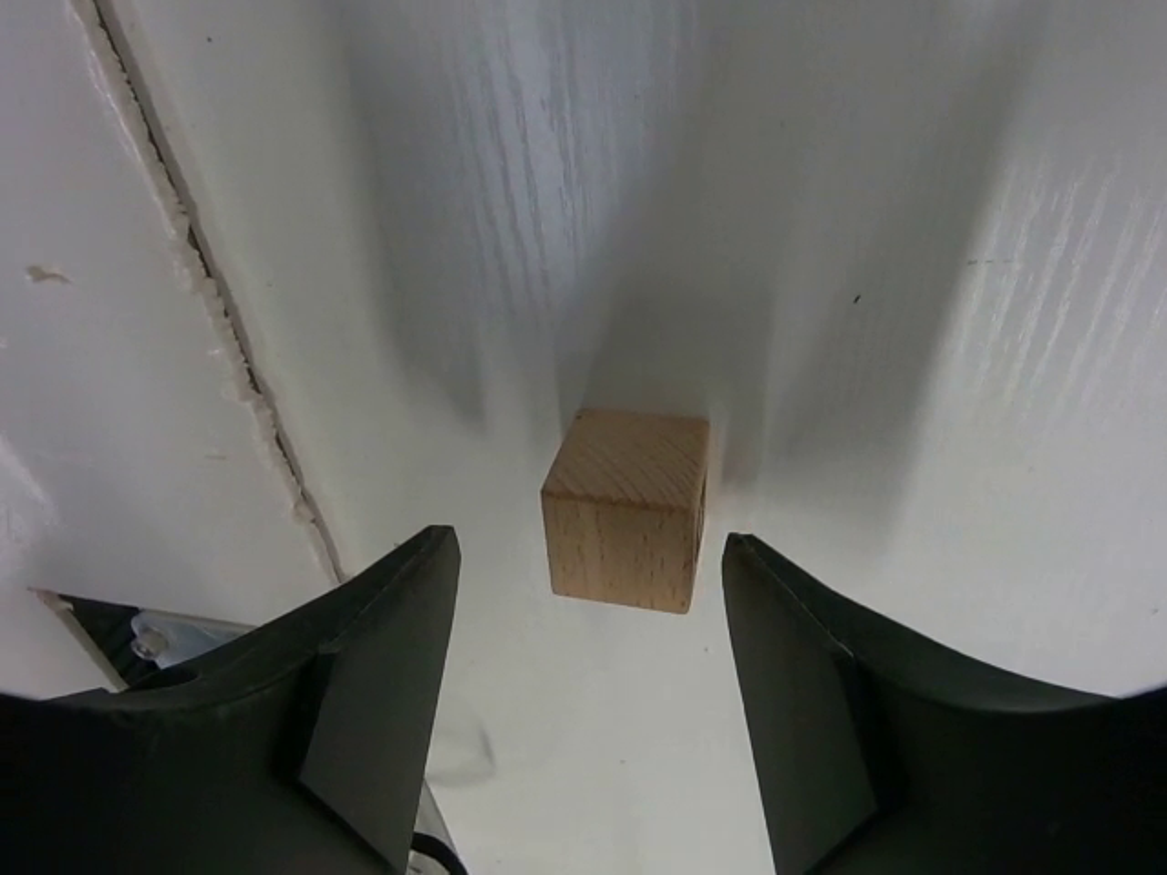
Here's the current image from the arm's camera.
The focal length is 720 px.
<question>Please tell me the depth of the wood block @ (626, 482) as seen from the camera. Tell me briefly.</question>
<answer>About 0.134 metres.</answer>
<question>need width of the wood block @ (626, 482)
Answer in a sentence.</question>
<answer>My estimate is 0.030 metres.</answer>
